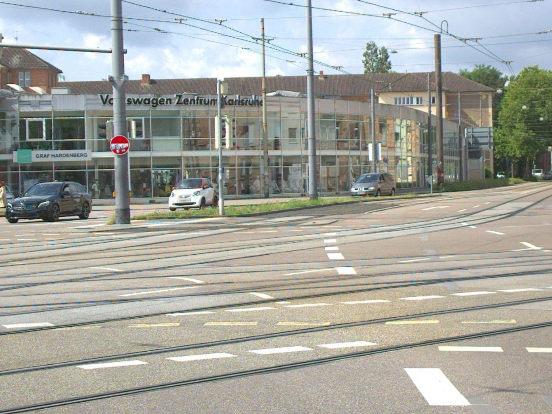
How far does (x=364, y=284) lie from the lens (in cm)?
1757

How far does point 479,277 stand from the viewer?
18.7 m

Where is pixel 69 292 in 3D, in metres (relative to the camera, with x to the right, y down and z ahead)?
(-2.61, 1.07, 17.51)

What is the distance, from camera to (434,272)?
775 inches

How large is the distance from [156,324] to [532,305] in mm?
4010

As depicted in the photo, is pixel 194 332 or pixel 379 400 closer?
pixel 379 400

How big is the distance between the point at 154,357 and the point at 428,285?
7112mm

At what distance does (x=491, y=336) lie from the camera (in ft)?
39.1

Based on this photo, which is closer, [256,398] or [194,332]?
[256,398]

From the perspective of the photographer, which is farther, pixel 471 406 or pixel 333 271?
pixel 333 271

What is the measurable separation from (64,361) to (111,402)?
2.09 metres

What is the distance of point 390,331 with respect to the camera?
12455 millimetres

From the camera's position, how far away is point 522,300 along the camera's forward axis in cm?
1517

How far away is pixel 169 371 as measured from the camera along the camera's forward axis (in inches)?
398

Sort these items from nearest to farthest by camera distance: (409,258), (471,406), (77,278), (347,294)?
(471,406) < (347,294) < (77,278) < (409,258)

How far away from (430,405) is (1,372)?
3411mm

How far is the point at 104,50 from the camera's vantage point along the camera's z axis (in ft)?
140

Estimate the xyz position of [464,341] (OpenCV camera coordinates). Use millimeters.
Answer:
(1565, 1109, 11530)

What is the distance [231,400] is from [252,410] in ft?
1.21

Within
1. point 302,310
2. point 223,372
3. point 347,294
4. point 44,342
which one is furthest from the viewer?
point 347,294

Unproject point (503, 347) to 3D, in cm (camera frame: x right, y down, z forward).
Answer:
(186, 114, 1133)

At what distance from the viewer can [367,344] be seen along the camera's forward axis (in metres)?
11.5

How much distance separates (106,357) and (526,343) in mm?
3453
